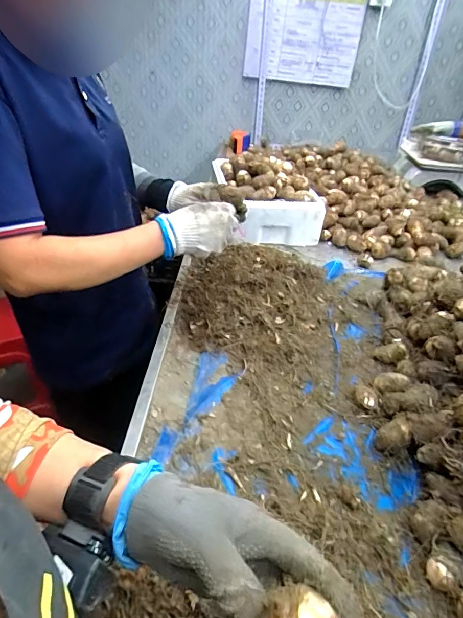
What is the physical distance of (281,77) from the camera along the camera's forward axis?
92.70 inches

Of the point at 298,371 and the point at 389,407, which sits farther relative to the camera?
the point at 298,371

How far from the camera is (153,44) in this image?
2283 millimetres

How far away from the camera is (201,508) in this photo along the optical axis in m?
0.26

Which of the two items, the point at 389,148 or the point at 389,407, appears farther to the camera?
the point at 389,148

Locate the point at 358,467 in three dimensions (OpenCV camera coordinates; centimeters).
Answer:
(17.7, 22.0, 54.8)

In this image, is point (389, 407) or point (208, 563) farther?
point (389, 407)

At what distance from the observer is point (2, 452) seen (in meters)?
0.32

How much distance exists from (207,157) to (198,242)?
1914 millimetres

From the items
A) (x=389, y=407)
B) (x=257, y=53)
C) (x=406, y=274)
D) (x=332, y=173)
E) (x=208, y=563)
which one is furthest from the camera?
(x=257, y=53)

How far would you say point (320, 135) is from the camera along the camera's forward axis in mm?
2434

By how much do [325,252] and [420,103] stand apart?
1.61 metres

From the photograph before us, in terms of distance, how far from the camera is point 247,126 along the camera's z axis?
2.35m

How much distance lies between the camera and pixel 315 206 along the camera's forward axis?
1.11 metres

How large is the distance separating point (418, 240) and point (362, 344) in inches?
23.45

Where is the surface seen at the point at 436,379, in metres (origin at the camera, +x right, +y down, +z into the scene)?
(0.320, 0.110, 0.615)

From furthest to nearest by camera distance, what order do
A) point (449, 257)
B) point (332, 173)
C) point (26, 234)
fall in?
1. point (332, 173)
2. point (449, 257)
3. point (26, 234)

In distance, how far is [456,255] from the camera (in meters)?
1.19

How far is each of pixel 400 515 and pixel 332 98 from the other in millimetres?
2484

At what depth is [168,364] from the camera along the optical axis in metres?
0.70

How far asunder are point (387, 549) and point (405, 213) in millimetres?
1140

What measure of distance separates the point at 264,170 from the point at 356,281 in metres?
0.46

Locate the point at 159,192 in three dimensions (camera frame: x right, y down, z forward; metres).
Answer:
(-0.157, -0.252, 0.856)
